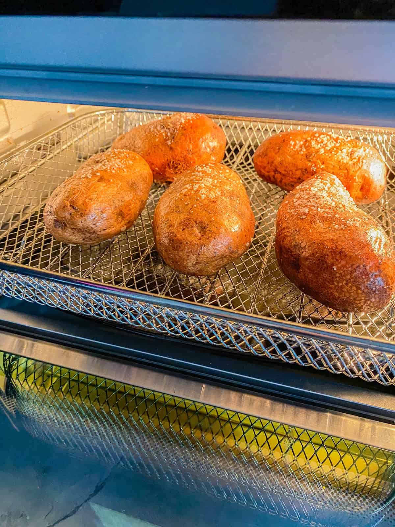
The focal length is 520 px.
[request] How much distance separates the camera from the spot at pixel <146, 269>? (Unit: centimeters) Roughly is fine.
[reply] 45 centimeters
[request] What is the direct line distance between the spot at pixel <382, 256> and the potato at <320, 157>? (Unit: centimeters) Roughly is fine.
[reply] 14 centimeters
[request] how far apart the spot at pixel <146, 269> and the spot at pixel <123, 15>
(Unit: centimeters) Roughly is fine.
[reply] 23 centimeters
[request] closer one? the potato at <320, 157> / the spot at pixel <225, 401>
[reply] the spot at pixel <225, 401>
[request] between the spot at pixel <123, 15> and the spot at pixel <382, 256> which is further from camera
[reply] the spot at pixel <382, 256>
